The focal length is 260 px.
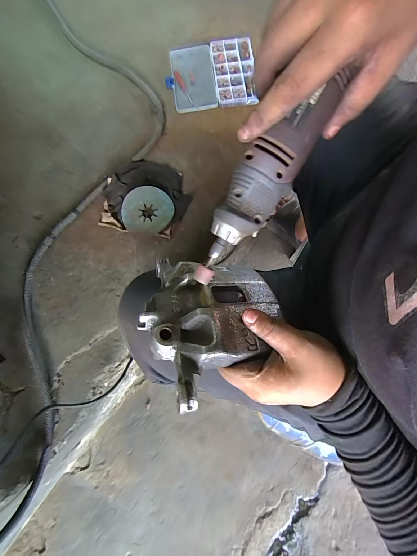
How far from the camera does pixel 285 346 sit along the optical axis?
0.206 m

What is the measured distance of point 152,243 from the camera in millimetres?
564

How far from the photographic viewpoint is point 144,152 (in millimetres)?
611

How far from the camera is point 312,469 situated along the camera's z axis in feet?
2.096

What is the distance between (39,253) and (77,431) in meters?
0.361

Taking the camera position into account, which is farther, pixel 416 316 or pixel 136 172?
pixel 136 172

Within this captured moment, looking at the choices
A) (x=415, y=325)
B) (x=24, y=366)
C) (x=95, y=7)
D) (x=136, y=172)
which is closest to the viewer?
(x=415, y=325)

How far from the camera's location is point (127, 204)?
0.565 m

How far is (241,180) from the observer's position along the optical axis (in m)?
0.199

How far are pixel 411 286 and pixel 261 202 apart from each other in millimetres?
113

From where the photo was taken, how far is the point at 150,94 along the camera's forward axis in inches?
25.55

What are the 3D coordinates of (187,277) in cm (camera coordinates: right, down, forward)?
(-2.0, 0.0, 25.6)

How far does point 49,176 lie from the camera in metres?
0.607

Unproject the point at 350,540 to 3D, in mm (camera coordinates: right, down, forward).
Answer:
(354, 655, 605)

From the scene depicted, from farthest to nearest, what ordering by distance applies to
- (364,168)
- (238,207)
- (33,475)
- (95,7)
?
(95,7) → (33,475) → (364,168) → (238,207)

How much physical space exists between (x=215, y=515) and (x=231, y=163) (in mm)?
847

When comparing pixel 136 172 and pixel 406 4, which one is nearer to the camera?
pixel 406 4

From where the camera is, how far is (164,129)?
0.633m

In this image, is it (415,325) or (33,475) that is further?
(33,475)

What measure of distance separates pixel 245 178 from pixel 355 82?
9.0 centimetres

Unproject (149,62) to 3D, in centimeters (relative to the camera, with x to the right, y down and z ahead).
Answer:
(-14.6, -53.9, 69.2)

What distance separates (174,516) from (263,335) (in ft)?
2.261

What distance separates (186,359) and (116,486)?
0.659 meters
